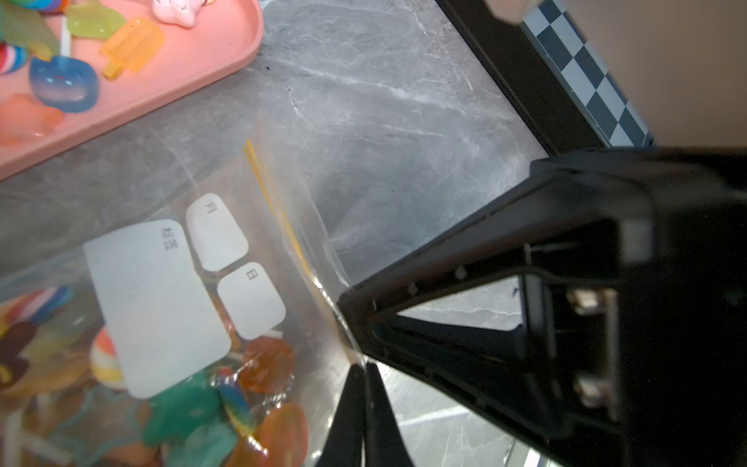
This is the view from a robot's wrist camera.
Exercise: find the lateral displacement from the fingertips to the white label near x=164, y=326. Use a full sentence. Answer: In the left-right direction, the white label near x=164, y=326 is displaced from the claw by 7.0 cm to the left.
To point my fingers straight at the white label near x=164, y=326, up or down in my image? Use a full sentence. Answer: The gripper, to aim squarely at the white label near x=164, y=326, must move in the image up.
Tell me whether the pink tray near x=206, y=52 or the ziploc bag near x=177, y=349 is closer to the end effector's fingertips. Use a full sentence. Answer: Comparing the pink tray with the ziploc bag, the fingertips are nearer to the ziploc bag.
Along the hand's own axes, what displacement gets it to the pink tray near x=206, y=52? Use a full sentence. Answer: In the gripper frame, the offset from the fingertips to the pink tray near x=206, y=52 is 8.5 cm to the left, 10.4 cm up and 10.3 cm forward.
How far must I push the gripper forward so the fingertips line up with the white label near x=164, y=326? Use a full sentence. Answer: The along-axis distance from the fingertips to the white label near x=164, y=326 works out to 0.5 cm.
